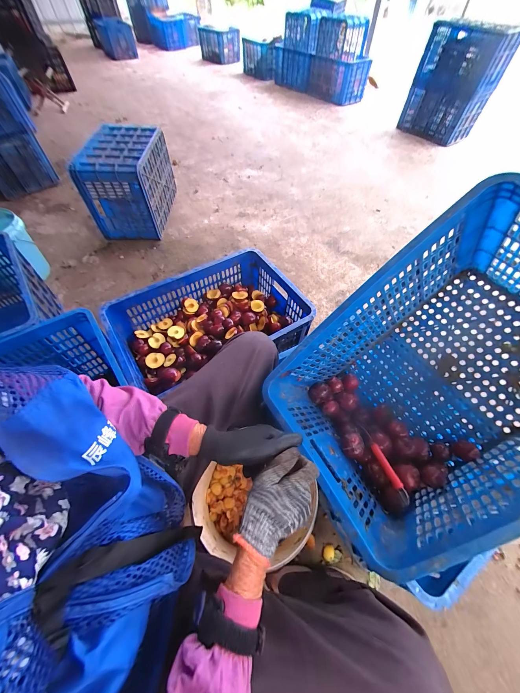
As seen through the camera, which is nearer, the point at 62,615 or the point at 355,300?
the point at 62,615

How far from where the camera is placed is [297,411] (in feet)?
1.86

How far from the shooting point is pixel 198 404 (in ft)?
1.69

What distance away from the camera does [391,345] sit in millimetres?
691

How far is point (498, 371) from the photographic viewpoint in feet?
1.86

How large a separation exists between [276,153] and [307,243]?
1243 mm

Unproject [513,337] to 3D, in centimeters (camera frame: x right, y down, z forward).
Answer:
(56.0, -2.0, 56.6)

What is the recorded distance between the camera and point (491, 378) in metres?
0.57

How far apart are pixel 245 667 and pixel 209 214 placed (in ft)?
5.79

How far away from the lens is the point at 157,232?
1.35 meters

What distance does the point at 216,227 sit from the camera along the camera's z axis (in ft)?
4.92

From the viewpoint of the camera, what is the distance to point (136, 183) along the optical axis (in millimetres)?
1191

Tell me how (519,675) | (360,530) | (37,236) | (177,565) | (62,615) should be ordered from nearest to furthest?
(62,615)
(177,565)
(360,530)
(519,675)
(37,236)

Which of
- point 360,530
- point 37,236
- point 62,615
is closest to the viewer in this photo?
point 62,615

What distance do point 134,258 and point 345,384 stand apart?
3.988 ft

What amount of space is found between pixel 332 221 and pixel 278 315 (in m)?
0.99

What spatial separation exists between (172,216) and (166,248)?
0.28 meters

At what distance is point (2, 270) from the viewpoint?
3.262 feet

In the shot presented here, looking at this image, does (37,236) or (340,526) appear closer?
(340,526)

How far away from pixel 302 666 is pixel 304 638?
0.02m

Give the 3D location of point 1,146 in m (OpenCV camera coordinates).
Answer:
(-1.488, -1.151, 1.472)

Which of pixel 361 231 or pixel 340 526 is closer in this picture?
pixel 340 526

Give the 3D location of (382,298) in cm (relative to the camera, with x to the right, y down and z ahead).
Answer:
(25.0, -9.8, 52.2)
